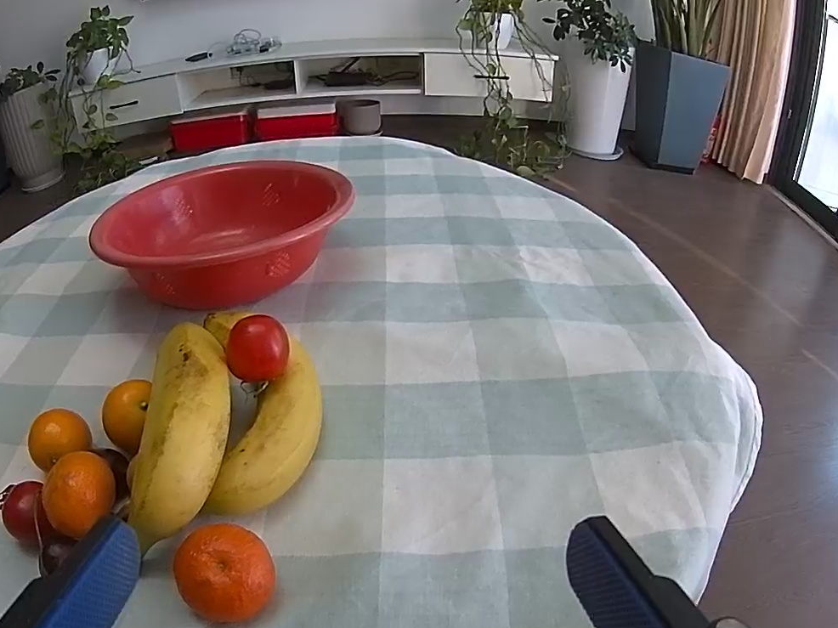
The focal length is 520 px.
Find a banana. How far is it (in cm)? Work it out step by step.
Position in the image: (271, 455)
Opposite edges: (251, 424), (311, 456)
Apparent size = sqrt((311 - 251)**2 + (456 - 424)**2) = 68 px
Physical size ~ 3.0 cm
Distance = focal length * physical size / apparent size = 520 * 3.0 / 68 = 22.9 cm
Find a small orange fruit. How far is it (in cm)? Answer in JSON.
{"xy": [59, 432], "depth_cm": 22.3}
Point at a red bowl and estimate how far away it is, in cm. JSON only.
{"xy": [214, 236], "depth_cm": 41.8}
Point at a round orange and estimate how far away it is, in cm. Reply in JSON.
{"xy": [223, 567], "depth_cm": 16.5}
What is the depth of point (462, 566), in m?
0.187
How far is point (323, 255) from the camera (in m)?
0.389
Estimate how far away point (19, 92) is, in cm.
170.4
